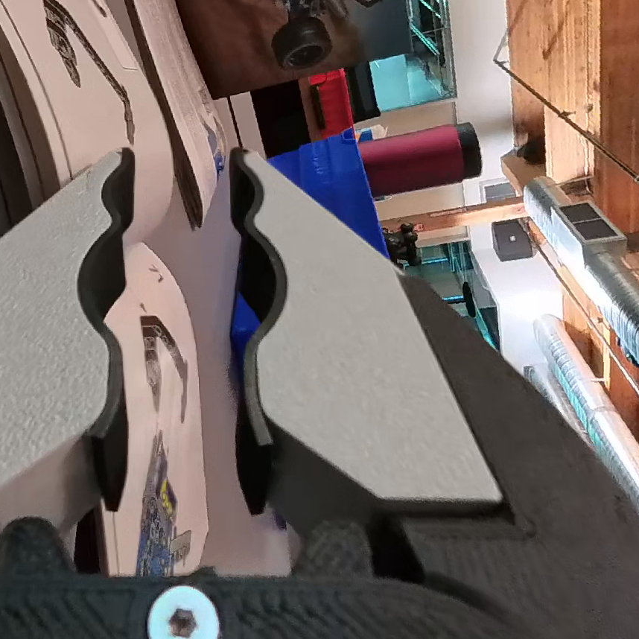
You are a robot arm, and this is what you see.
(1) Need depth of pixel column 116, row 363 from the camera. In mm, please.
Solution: about 77 millimeters
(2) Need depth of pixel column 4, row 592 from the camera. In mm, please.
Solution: about 52 millimeters
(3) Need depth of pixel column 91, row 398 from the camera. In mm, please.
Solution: about 72 millimeters
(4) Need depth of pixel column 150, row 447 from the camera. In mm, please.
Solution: about 190 millimeters
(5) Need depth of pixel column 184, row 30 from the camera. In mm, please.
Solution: about 353 millimeters
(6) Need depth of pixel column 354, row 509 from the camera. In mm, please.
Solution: about 71 millimeters
